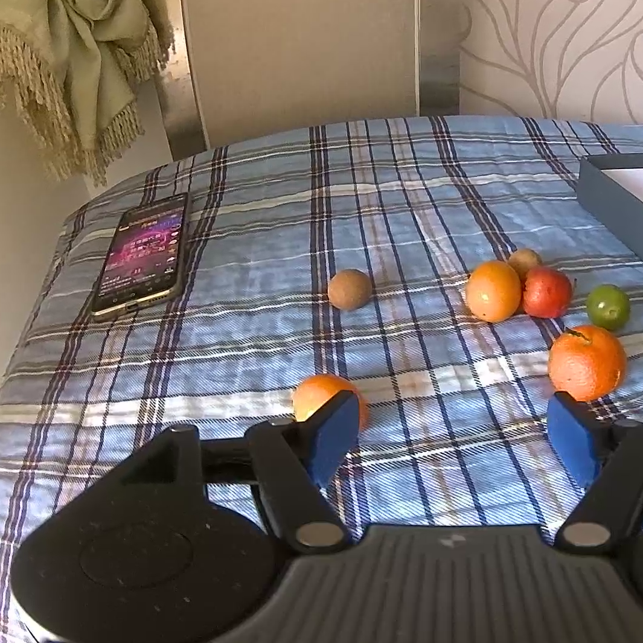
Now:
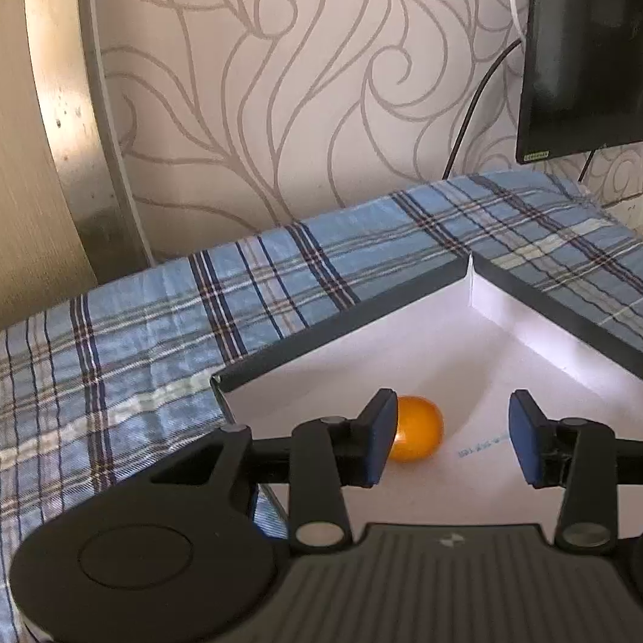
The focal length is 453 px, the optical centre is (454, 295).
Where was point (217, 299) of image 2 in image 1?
[542, 144]
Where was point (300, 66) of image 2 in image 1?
[589, 26]
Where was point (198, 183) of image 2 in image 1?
[502, 84]
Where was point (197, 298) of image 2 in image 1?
[529, 140]
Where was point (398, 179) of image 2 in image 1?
[635, 127]
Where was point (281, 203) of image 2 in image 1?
[554, 118]
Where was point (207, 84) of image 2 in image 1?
[526, 18]
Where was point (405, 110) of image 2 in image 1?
out of view
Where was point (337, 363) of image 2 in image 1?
[638, 182]
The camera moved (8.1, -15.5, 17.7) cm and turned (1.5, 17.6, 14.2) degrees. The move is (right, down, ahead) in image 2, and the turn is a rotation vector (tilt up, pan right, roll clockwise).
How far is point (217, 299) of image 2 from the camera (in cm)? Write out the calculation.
In image 1: (542, 144)
Lens distortion: too large to triangulate
Depth by eye ~ 29.3 cm
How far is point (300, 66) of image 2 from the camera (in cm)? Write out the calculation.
In image 1: (589, 26)
Lens distortion: too large to triangulate
Depth by eye ~ 41.0 cm
